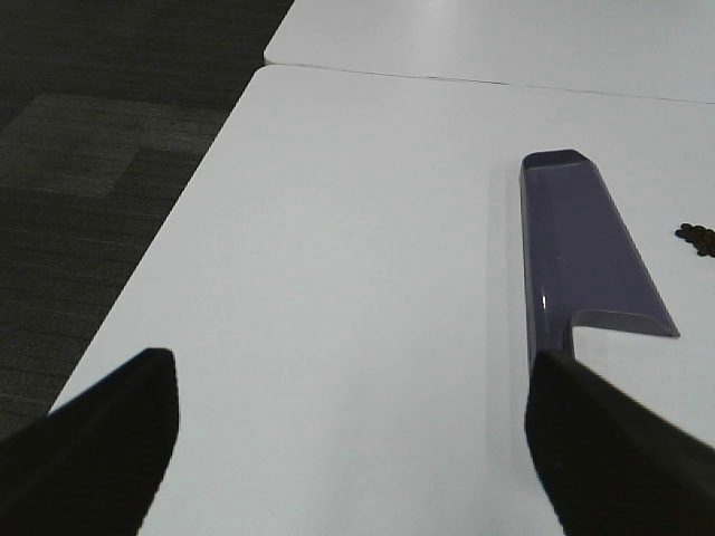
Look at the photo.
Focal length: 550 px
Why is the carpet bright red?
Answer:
The carpet isn't bright red; it is dark grey.
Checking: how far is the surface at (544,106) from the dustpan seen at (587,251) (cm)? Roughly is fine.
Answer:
Roughly 21 centimeters.
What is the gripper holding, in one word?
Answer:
Nothing
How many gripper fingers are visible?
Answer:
Two fingers
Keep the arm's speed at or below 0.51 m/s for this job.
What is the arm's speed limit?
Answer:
0.51 m/s
